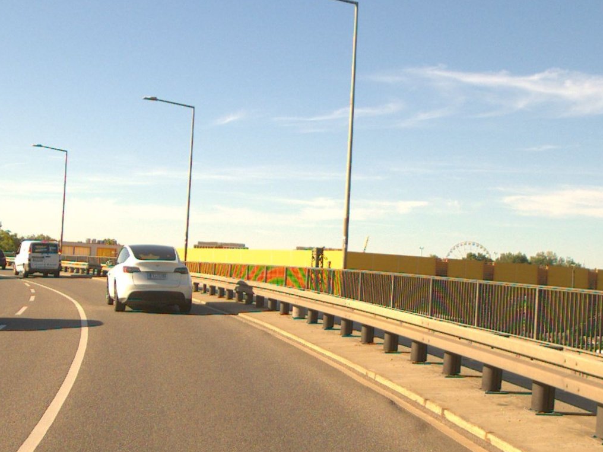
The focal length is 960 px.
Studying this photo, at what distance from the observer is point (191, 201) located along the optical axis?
48.2m

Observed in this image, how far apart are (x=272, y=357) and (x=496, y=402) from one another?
183 inches

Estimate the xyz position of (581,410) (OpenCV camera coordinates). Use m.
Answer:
(2.61, 1.64, 9.14)

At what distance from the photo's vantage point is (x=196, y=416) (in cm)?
861

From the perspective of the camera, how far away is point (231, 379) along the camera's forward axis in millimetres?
11202

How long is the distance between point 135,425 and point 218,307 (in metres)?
16.4

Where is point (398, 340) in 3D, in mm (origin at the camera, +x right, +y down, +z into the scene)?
(1428, 1617, 14358)

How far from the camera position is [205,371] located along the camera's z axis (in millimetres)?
11881

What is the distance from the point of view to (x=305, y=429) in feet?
26.8

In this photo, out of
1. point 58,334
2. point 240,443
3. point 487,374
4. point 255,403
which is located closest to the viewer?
point 240,443

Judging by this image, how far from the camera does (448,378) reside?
36.4 ft

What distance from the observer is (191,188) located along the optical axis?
4802 cm

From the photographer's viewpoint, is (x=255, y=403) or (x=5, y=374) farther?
(x=5, y=374)

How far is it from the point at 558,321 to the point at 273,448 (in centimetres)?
902

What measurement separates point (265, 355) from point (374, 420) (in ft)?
17.4

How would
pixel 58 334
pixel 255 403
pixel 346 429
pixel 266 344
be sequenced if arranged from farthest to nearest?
pixel 58 334 → pixel 266 344 → pixel 255 403 → pixel 346 429

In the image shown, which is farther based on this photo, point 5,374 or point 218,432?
point 5,374

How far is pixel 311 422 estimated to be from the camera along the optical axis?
8.45m

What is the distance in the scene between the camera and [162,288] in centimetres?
2243

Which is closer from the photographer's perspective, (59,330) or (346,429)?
(346,429)

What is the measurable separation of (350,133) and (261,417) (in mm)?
19919

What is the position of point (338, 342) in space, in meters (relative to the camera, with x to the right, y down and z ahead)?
(0.58, 1.76, 15.22)

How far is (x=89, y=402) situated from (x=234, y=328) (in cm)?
911
